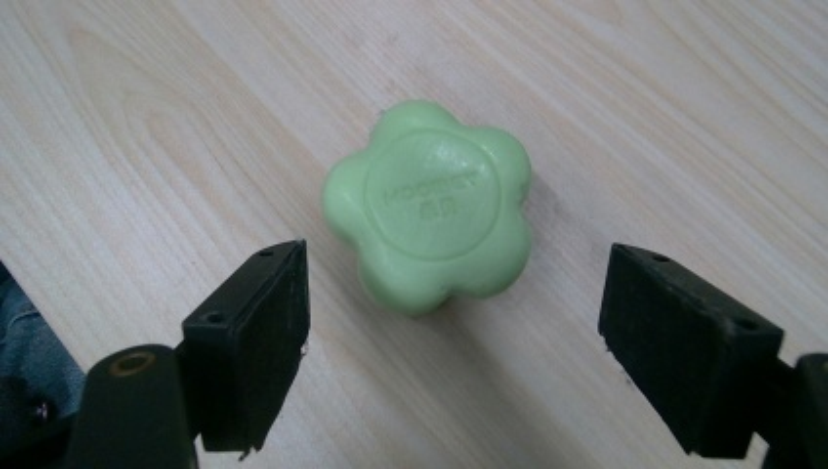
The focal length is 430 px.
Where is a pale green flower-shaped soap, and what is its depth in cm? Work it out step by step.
Position in the image: (424, 196)
Edges: (427, 102), (427, 311)
Span in the image = 311 - 102 = 209 px
Actual span ≈ 6.3 cm
Distance = focal length * actual span / span in the image = 430 * 6.3 / 209 = 13.0 cm
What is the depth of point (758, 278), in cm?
15.4
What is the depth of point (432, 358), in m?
0.146
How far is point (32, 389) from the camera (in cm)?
21.9
